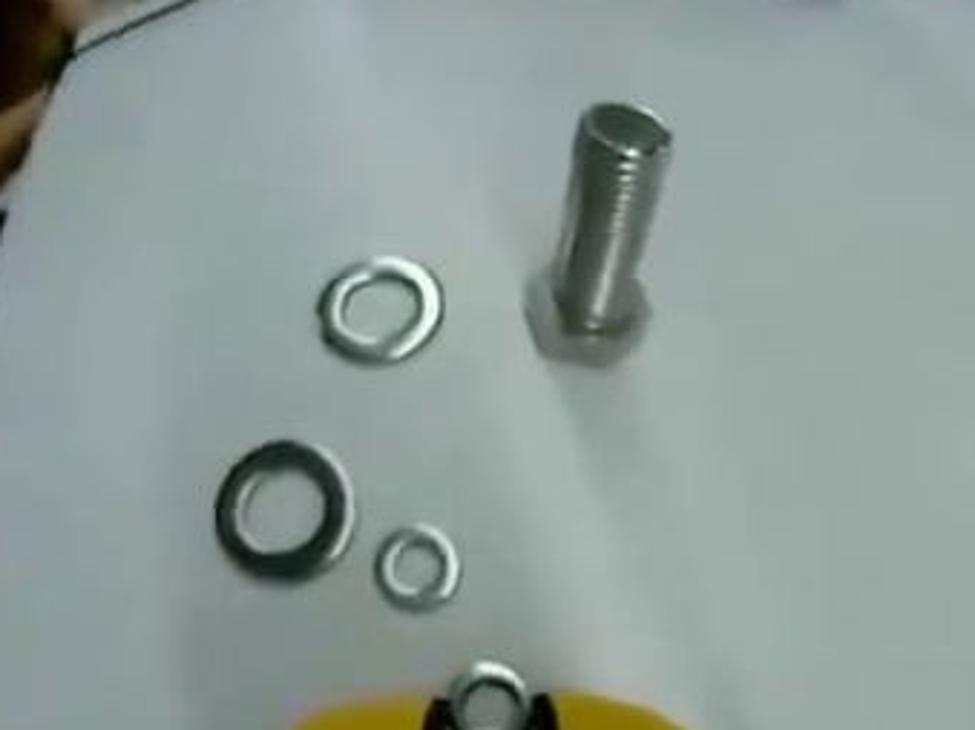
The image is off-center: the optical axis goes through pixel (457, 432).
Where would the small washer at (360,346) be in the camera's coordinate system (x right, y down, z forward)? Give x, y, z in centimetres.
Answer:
(-2.8, -2.2, 16.2)
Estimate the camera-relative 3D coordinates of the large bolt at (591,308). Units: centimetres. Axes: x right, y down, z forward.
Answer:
(3.0, -2.9, 14.3)
